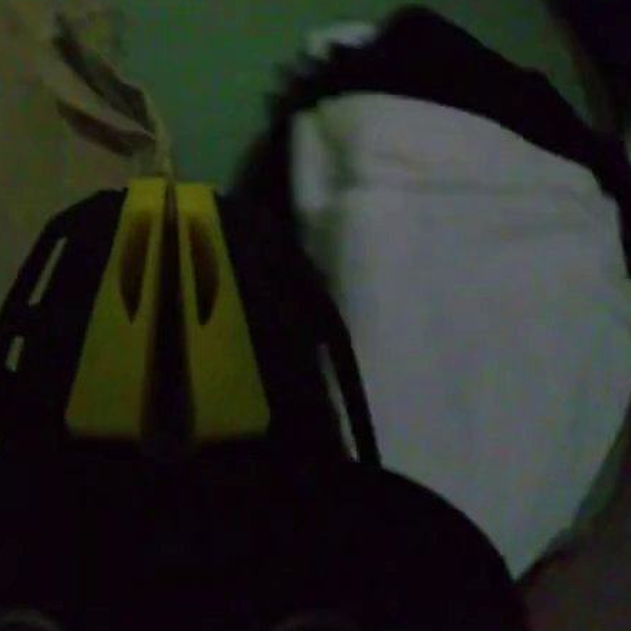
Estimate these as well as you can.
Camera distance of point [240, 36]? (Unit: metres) ~0.314 metres
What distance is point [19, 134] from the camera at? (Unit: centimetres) ~22.1 centimetres
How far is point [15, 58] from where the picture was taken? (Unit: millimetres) ~216 millimetres
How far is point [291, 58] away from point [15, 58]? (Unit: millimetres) ~257 millimetres
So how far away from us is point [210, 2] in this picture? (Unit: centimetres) ~30.3 centimetres
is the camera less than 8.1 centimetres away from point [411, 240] no
